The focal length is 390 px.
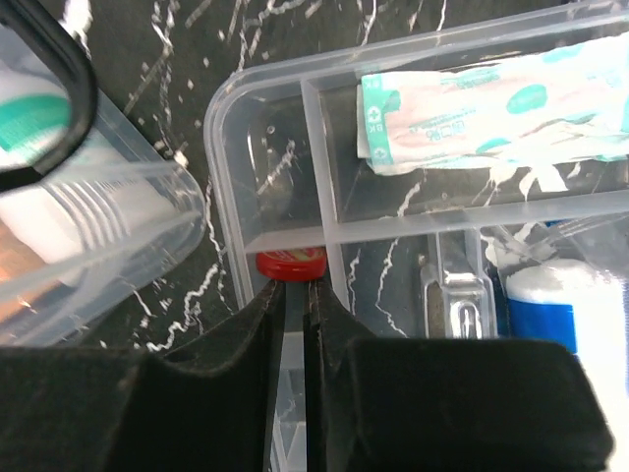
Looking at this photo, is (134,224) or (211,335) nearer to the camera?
(211,335)

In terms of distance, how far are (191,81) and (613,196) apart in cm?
16.1

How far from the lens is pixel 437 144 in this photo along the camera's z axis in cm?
13.2

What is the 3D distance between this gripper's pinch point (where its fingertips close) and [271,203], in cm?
3.3

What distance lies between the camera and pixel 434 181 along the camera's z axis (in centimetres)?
14.4

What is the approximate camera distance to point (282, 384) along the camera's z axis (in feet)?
0.572

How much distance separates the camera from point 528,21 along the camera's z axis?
0.413 feet

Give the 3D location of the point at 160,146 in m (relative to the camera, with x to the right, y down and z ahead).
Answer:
(-0.063, -0.038, 0.157)

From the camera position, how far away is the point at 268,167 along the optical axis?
15.2 cm

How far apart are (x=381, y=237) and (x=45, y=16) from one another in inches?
4.55

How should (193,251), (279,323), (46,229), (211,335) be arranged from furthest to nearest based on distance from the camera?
(193,251) > (279,323) > (46,229) > (211,335)

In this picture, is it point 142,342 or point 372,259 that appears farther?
point 142,342

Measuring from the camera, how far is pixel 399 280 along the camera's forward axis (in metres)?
0.155

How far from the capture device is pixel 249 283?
16.3 cm

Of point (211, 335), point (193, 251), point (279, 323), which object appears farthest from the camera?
point (193, 251)

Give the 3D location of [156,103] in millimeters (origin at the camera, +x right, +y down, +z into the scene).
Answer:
(-63, -54, 153)

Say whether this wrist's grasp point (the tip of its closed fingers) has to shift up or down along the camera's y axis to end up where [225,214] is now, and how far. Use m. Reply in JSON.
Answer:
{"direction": "up", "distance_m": 0.027}

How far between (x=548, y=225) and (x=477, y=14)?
0.078 meters

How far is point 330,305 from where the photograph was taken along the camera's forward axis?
0.108 m

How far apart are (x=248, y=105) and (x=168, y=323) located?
10.3 cm

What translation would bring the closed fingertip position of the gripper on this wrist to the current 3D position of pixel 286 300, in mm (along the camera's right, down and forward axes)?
(-4, 8, 10)

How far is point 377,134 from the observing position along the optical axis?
0.131 metres

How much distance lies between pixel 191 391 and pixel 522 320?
0.421ft

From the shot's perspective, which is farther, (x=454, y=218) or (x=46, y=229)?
(x=454, y=218)

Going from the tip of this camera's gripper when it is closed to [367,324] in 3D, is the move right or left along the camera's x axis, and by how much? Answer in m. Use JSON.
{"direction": "right", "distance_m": 0.030}

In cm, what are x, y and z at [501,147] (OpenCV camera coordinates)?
(6.4, -3.1, 13.1)

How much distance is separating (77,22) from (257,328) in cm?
14.6
